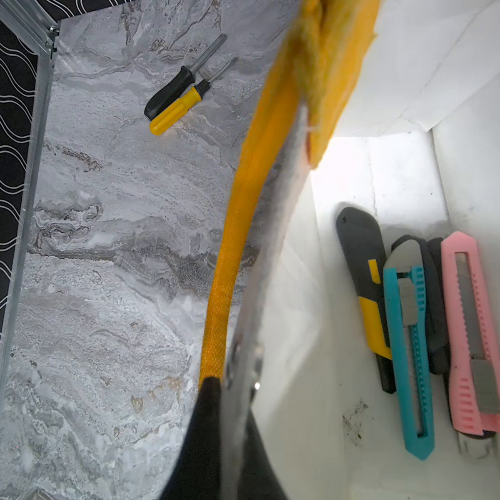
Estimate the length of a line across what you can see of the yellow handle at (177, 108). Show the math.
Real size ~ 7.5 cm
Edge pixels: (151, 131), (198, 92)
Size in the image = sqrt((198 - 151)**2 + (131 - 92)**2) = 61 px
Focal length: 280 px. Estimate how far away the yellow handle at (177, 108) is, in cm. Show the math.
Distance = focal length * real size / size in the image = 280 * 7.5 / 61 = 34.4 cm
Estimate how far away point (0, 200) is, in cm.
40.2
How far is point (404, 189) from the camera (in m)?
0.27
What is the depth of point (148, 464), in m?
0.28
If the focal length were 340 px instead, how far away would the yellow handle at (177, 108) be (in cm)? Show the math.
Distance = focal length * real size / size in the image = 340 * 7.5 / 61 = 41.8 cm
